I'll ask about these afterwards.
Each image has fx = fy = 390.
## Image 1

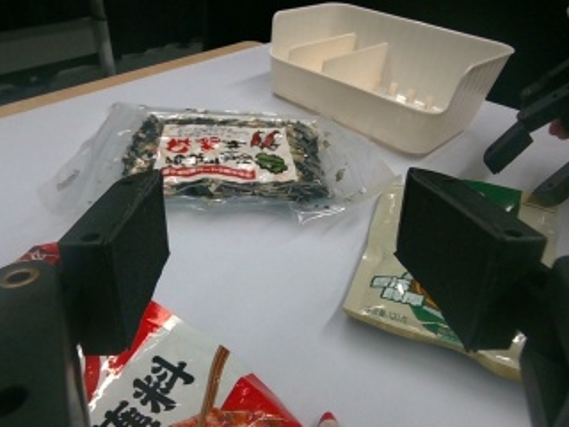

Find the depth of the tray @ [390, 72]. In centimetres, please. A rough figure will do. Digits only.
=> 50
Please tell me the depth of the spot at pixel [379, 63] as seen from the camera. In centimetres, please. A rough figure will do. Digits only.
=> 49
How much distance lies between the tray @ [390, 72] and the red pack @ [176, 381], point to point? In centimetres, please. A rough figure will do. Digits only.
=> 45
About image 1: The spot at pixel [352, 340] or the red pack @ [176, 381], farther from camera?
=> spot at pixel [352, 340]
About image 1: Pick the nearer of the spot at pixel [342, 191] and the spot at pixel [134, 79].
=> spot at pixel [342, 191]
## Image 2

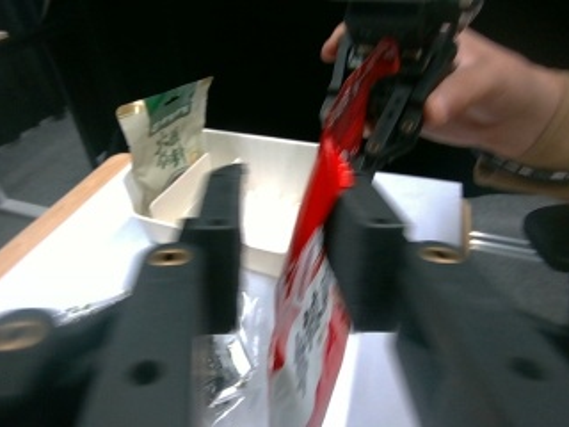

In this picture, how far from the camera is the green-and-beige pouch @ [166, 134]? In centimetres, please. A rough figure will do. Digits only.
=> 43
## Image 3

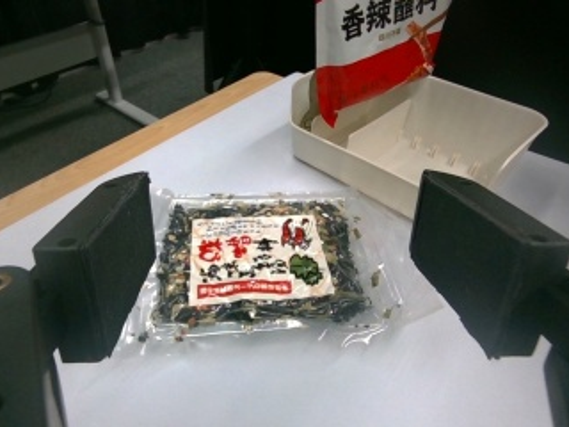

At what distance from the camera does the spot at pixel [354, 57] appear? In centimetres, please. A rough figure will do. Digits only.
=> 38
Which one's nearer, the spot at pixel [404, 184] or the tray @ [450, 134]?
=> spot at pixel [404, 184]
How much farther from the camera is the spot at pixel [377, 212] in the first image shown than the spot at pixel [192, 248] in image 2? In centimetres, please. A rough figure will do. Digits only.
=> 24
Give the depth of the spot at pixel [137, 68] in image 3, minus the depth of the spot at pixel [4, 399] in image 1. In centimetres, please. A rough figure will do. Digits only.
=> 208
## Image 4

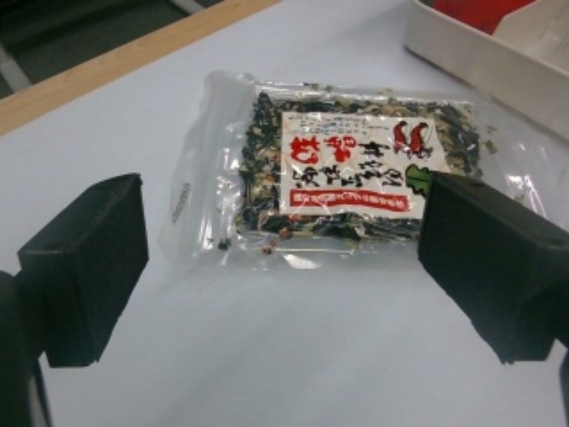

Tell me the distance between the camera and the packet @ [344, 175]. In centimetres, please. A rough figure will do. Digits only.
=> 27
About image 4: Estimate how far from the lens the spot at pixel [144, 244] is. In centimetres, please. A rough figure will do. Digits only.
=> 10
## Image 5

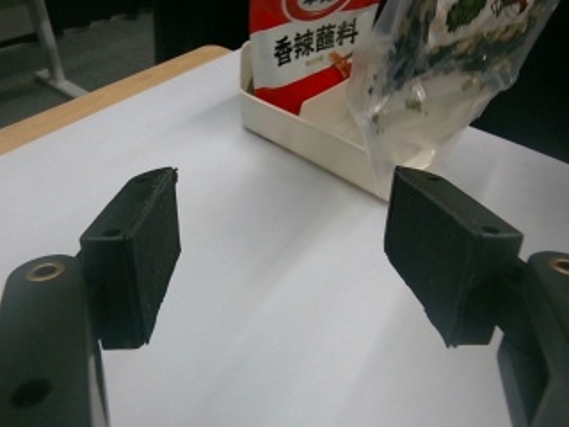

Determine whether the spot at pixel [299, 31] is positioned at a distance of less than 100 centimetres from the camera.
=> Yep
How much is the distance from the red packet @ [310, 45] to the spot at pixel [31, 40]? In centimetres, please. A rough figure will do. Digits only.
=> 219
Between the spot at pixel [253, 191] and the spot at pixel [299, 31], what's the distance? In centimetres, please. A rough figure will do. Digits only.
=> 17
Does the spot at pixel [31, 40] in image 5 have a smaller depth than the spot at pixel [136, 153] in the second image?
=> Nope
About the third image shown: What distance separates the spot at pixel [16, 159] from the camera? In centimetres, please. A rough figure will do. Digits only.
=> 150
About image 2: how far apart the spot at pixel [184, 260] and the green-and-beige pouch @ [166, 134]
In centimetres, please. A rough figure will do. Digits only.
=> 39
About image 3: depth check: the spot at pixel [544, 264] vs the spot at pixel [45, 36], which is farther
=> spot at pixel [45, 36]
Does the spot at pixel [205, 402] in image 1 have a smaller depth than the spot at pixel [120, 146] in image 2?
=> Yep
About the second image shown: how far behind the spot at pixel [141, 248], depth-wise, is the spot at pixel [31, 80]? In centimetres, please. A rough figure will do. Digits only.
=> 167
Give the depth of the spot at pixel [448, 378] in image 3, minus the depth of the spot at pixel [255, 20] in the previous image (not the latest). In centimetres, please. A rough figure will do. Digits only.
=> -12
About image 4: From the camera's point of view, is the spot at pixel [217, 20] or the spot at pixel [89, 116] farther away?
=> spot at pixel [217, 20]
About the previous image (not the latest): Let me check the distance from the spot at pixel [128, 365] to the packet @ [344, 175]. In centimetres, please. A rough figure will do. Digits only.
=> 18
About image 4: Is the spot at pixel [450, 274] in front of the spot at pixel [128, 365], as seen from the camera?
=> Yep
